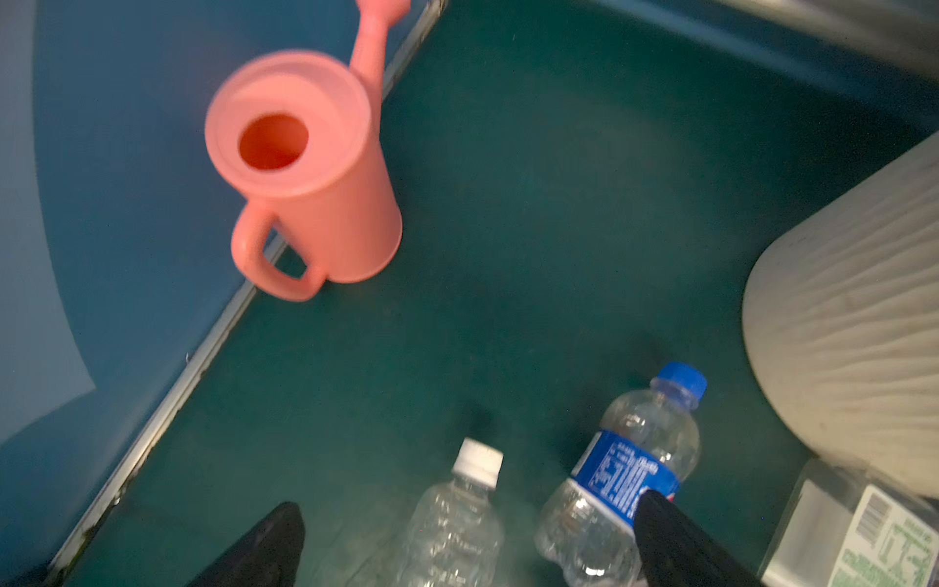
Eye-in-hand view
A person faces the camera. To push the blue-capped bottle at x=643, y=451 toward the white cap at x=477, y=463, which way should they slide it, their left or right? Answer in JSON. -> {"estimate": "right"}
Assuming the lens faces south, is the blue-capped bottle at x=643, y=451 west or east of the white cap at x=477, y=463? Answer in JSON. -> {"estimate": "west"}
